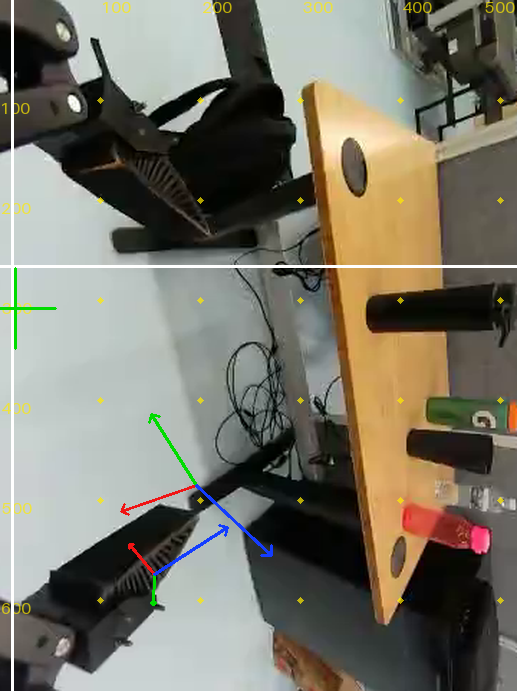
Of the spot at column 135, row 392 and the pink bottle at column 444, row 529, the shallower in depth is the pink bottle at column 444, row 529.
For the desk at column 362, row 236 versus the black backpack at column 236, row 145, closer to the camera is the desk.
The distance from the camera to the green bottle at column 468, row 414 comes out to 83.2 cm.
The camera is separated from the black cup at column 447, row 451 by 73.1 cm.
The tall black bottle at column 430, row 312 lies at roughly 56.5 cm from the camera.
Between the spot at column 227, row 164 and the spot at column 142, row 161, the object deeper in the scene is the spot at column 227, row 164.
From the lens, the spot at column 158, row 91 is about 113.1 cm away.
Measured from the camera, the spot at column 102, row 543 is 14.2 cm away.
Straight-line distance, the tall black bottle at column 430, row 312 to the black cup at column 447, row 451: 36.0 cm.
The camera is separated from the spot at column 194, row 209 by 16.9 cm.
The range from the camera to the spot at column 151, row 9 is 112.3 cm.
